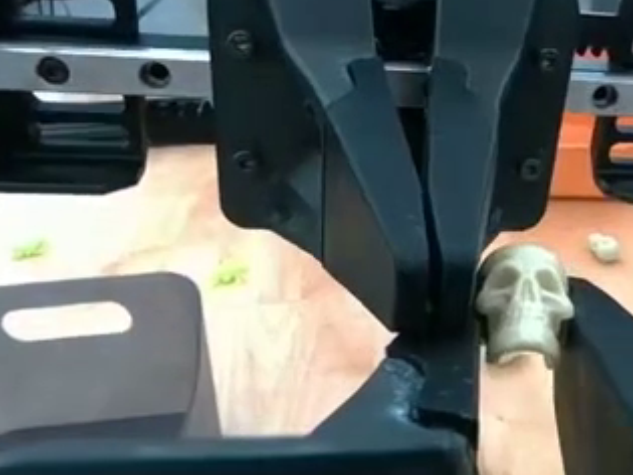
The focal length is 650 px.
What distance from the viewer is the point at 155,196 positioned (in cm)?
56.5

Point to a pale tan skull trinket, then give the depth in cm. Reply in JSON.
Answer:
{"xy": [525, 306], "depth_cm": 8.5}

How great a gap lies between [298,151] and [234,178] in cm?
1.5

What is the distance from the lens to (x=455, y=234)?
84 mm

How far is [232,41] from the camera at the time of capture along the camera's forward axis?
5.00 inches

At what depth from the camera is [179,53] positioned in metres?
0.146

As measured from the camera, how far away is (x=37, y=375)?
0.346 m

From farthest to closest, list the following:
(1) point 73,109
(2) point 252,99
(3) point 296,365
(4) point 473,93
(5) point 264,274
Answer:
1. (5) point 264,274
2. (3) point 296,365
3. (1) point 73,109
4. (2) point 252,99
5. (4) point 473,93

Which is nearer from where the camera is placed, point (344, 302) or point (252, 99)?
point (252, 99)

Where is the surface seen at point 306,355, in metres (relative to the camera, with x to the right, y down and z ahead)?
(-0.004, 0.066, 0.379)

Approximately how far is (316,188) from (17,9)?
78 millimetres

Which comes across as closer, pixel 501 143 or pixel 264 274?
pixel 501 143

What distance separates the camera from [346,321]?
0.397 meters

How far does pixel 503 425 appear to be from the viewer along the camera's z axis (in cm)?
31.3

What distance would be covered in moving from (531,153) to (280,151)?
5.4 centimetres

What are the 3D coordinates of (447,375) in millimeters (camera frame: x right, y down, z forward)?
(14, 15, 71)

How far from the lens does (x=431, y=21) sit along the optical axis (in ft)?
0.463

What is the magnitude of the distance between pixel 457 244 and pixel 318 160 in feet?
0.172
